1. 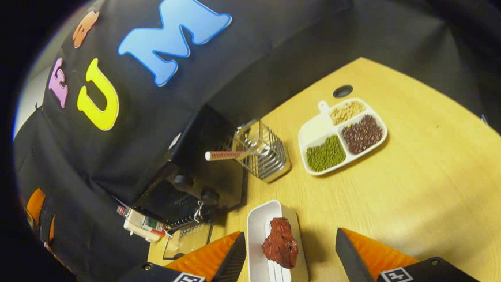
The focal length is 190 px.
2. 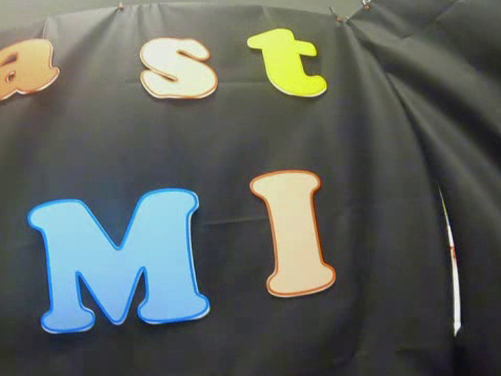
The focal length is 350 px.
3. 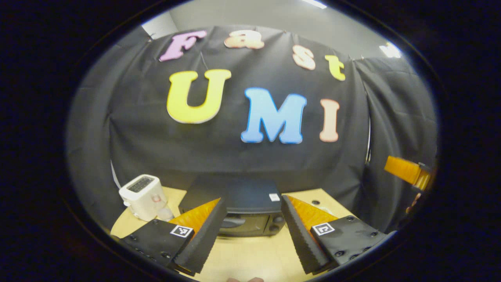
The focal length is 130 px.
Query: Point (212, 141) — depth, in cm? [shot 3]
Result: 63.1
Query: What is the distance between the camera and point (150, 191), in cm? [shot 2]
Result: 68.1
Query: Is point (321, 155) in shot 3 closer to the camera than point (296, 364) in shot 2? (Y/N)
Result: N
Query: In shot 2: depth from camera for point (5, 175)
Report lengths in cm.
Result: 59.1
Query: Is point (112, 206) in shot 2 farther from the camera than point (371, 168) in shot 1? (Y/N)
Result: Y
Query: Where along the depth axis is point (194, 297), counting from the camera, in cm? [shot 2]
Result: 63.5
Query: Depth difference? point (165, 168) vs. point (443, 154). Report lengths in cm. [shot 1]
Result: 16.9
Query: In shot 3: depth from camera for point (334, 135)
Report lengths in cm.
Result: 74.4
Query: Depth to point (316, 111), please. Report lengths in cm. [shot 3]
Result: 68.5
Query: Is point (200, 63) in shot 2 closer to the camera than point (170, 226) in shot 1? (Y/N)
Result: N
